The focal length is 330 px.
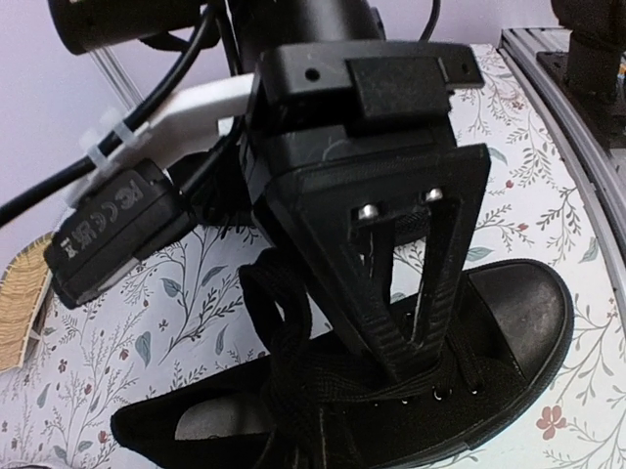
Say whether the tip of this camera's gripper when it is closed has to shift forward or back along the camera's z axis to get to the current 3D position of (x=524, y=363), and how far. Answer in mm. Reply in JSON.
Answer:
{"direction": "forward", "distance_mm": 29}

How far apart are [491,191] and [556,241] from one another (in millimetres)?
66

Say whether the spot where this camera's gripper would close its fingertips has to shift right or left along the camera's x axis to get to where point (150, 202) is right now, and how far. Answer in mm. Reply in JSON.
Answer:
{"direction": "left", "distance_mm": 46}

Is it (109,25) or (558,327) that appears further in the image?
(558,327)

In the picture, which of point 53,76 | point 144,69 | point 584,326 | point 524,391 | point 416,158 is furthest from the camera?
point 144,69

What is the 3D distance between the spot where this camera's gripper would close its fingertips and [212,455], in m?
0.084

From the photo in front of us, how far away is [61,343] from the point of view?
0.282 metres

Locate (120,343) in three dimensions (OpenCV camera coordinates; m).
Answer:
(-0.171, 0.103, 0.257)

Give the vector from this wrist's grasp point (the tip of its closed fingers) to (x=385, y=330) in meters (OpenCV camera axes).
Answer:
(0.022, -0.022, 0.000)

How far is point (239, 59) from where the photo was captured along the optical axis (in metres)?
0.115

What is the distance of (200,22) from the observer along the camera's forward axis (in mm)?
98

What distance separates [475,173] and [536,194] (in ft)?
0.606

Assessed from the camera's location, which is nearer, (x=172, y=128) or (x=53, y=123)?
(x=172, y=128)

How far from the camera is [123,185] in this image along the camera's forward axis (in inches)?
3.36

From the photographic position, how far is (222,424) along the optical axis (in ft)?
0.553

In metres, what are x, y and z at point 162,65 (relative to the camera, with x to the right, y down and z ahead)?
(-0.297, -0.330, 0.572)

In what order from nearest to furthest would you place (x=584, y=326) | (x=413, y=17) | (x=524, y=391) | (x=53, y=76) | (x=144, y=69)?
(x=524, y=391) → (x=584, y=326) → (x=413, y=17) → (x=53, y=76) → (x=144, y=69)

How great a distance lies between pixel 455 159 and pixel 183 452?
172mm

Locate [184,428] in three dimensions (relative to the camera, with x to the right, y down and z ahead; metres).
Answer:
(-0.078, 0.123, 0.171)

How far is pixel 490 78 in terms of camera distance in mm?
333

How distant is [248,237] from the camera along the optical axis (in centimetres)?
28.8

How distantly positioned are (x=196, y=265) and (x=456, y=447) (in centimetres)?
24.7

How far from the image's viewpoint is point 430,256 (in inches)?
3.94

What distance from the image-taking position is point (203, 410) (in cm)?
17.6

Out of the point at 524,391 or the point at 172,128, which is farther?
the point at 524,391

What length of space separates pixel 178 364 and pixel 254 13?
0.771 ft

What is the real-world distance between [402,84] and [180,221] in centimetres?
7.2
